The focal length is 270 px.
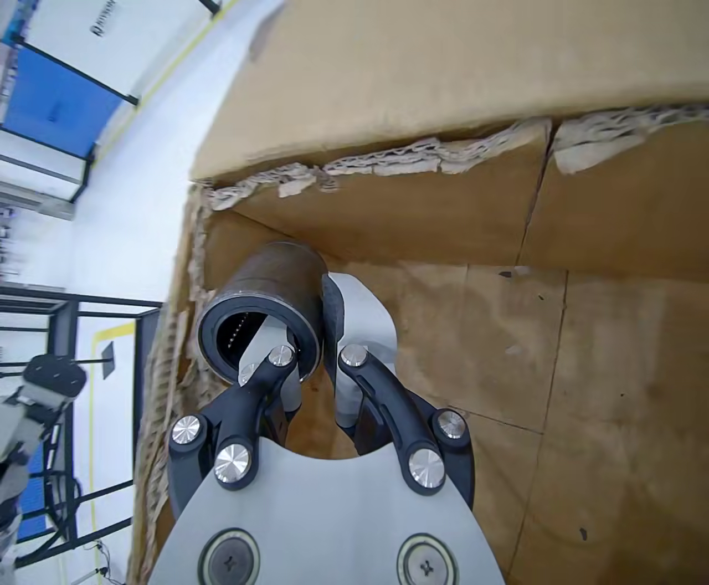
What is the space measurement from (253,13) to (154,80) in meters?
1.51

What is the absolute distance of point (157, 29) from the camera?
2.13m

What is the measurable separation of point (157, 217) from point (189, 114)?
0.85 m

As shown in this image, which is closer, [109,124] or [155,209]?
[155,209]

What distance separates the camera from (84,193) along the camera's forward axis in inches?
129.84

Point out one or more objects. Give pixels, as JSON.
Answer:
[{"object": "short hollow cylinder", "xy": [253, 289]}, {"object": "box", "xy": [555, 360]}]

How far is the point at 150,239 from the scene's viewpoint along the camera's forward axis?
6.889 ft

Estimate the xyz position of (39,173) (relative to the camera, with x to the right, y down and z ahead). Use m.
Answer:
(-3.528, -1.357, 2.962)

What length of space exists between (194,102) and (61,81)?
171.1 cm

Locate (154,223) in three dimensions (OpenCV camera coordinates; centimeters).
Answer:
(-144.8, -49.7, 210.6)

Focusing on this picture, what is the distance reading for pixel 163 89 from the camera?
2.40m

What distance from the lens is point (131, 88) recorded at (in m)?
2.62

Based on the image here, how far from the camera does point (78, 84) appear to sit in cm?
244.5

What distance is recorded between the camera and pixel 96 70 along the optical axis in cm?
237.1

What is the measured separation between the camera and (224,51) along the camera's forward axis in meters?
1.89

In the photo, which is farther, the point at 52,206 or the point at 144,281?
the point at 52,206

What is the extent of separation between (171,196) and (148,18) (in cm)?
159.7
